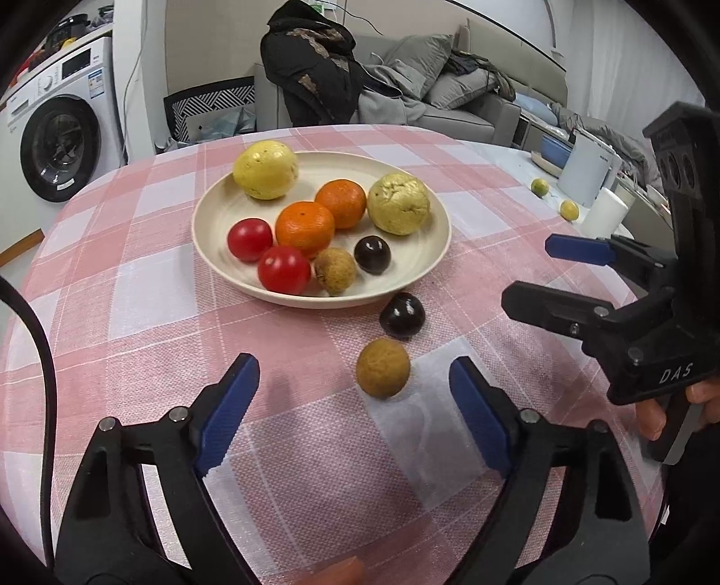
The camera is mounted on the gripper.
1. To bring the large smooth yellow fruit near (266, 169) horizontally closer to the small brown round fruit near (383, 362), is moving it rightward in the image the wrong way?
a: no
b: yes
a
2. A box must be placed so both the large smooth yellow fruit near (266, 169) and the small brown round fruit near (383, 362) are to its left in the image. Which one should it sit just beside, the small brown round fruit near (383, 362) or the large smooth yellow fruit near (266, 169)?
a: the small brown round fruit
b: the large smooth yellow fruit
a
3. Would it be a mistake to say the small brown round fruit near (383, 362) is farther from the camera than the large smooth yellow fruit near (266, 169)?
a: yes
b: no
a
